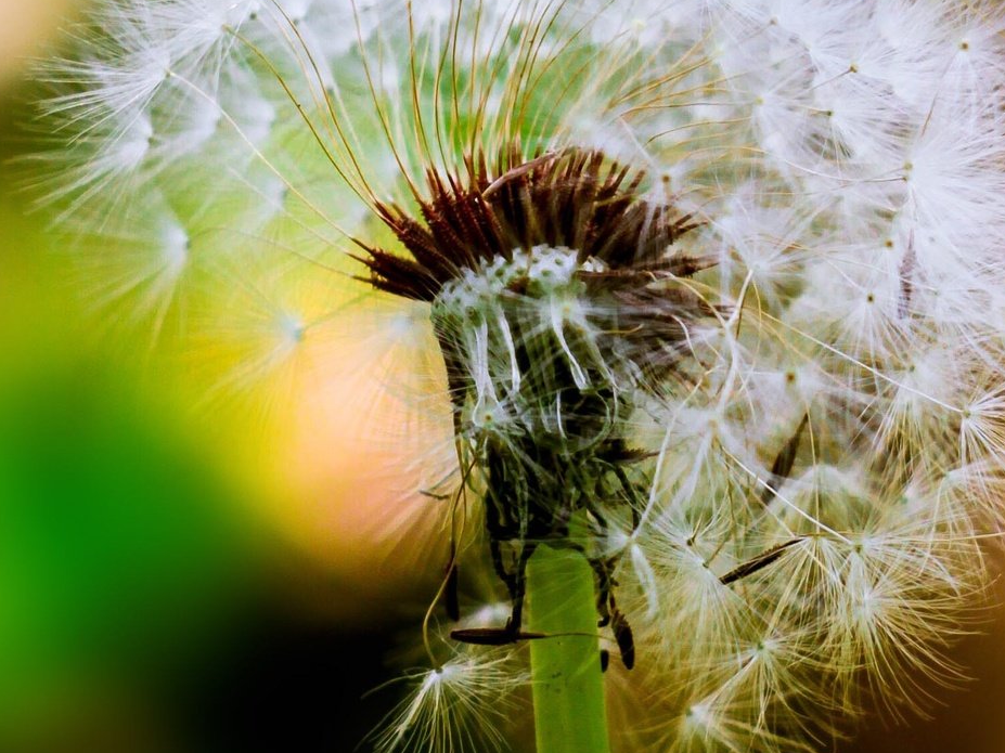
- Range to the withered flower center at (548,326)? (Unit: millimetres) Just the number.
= 59
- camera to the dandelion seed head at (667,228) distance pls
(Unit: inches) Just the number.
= 2.5
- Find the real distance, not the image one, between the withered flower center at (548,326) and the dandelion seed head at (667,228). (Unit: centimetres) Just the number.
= 0.7
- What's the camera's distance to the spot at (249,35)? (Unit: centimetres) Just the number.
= 6.6
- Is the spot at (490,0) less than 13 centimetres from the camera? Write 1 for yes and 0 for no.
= 1
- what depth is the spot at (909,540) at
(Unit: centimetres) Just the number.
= 6.8
